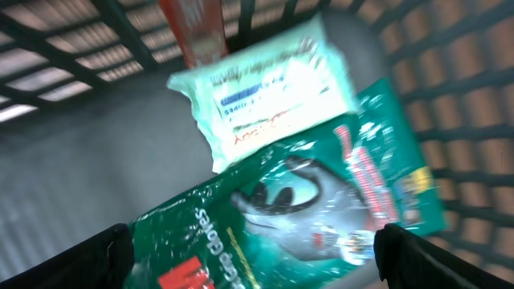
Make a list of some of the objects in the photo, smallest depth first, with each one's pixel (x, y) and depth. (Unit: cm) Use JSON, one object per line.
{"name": "white wipes packet", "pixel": [295, 81], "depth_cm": 18.0}
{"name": "black plastic basket", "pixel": [91, 139], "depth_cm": 18.6}
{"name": "green glove package", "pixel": [305, 209], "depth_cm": 19.6}

